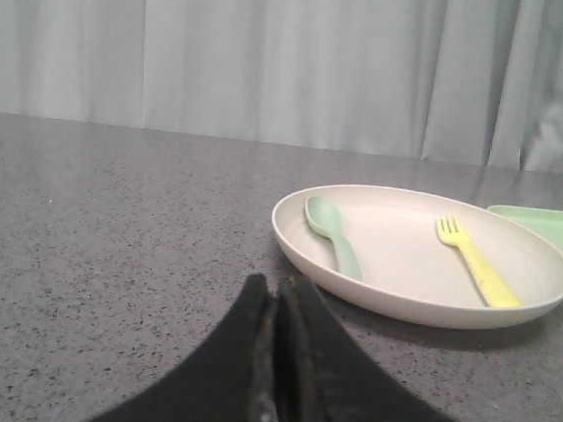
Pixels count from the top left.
How far would I have to move to get from the grey-green spoon at x=332, y=236 to the pale-yellow fork at x=475, y=262 in a straight line?
Answer:
Around 11.2 cm
What's the depth of the pale-yellow fork at x=475, y=262 in this frame?
Answer:
Around 38.0 cm
The grey-green spoon at x=332, y=236 — depth?
Answer:
Around 38.0 cm
distance from camera to the point at x=516, y=209?
Answer:
Around 53.2 cm
Using depth, how far is the point at x=224, y=358 from the point at x=185, y=340?
Answer:
Around 20.3 cm
